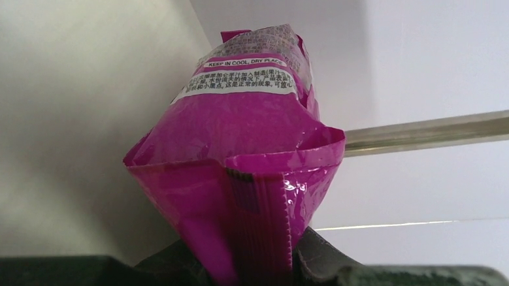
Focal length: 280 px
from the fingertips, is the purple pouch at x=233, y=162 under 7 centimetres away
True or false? False
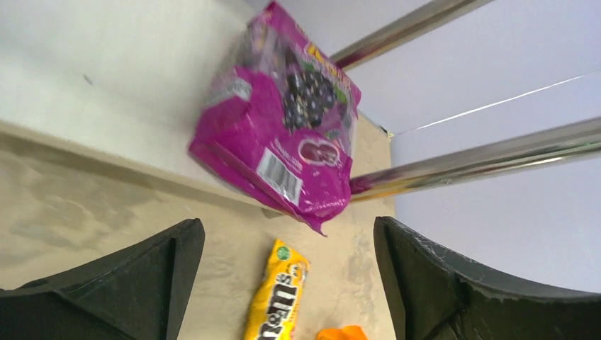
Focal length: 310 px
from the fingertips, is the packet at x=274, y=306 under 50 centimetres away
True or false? True
